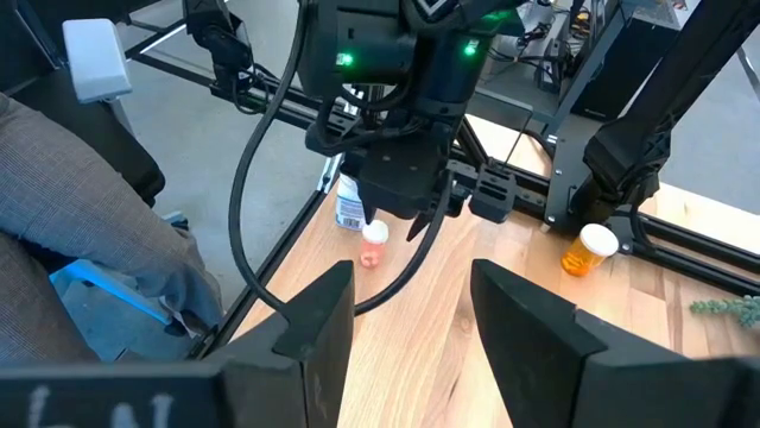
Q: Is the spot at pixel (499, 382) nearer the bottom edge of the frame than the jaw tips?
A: Yes.
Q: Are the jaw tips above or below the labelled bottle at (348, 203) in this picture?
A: Below.
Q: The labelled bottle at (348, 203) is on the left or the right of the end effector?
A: Left.
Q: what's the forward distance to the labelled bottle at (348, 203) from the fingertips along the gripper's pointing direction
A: 318 mm.
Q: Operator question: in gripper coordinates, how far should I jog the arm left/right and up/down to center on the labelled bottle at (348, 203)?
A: 47 mm to the left, 91 mm down.
